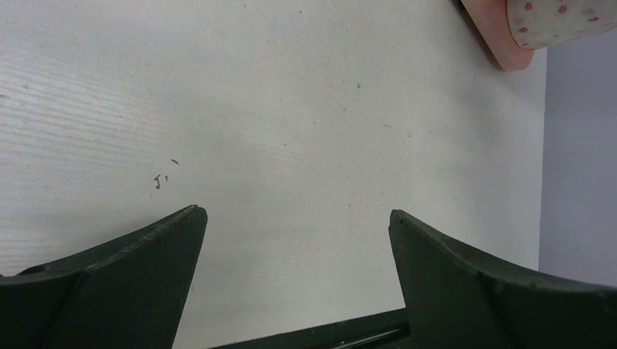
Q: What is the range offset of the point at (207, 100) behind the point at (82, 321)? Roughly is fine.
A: 0.14 meters
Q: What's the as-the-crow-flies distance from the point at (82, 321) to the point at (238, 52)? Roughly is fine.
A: 0.20 meters
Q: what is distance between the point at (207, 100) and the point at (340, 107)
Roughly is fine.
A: 0.12 meters
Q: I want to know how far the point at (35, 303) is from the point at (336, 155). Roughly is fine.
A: 0.24 meters
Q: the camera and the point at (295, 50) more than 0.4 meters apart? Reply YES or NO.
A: NO
